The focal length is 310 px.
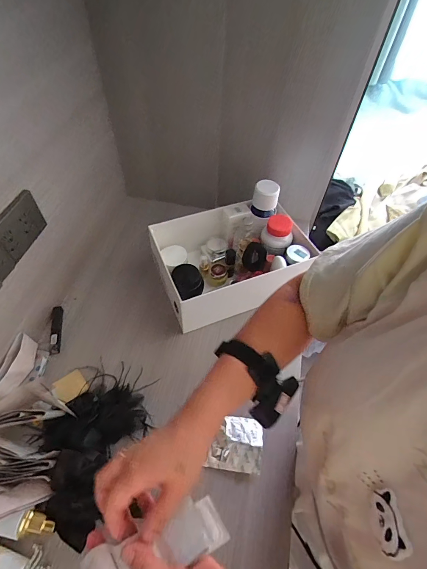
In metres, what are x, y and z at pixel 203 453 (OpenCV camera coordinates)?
(-0.011, 0.184, 0.341)

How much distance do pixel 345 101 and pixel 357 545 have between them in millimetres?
719

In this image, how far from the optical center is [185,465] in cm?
32.4

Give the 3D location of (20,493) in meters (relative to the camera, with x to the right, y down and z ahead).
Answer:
(-0.259, 0.280, 0.420)

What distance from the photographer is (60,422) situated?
1.579ft

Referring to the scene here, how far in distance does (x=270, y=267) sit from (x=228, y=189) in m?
0.308

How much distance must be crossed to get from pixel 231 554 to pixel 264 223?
1.883 feet

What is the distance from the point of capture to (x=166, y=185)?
0.857 metres

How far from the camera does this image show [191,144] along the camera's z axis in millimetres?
718

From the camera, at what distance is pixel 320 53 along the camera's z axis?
1.505 ft

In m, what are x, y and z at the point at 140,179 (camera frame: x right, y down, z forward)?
(-0.198, -0.284, 0.844)

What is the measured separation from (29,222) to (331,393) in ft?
1.648

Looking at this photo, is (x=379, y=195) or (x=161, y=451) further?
(x=379, y=195)

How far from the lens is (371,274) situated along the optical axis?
28.9 cm

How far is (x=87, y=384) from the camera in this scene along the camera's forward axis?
0.542m

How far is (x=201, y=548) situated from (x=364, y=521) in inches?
6.48

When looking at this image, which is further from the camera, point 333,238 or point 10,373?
point 333,238

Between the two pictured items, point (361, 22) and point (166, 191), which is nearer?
point (361, 22)

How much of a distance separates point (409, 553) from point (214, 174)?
0.764 metres

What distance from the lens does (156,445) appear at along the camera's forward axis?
33.3 centimetres

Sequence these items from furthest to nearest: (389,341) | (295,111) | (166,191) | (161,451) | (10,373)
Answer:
(166,191)
(295,111)
(10,373)
(161,451)
(389,341)

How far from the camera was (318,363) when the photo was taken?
0.362 meters

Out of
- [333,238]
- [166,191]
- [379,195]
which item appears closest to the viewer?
[166,191]
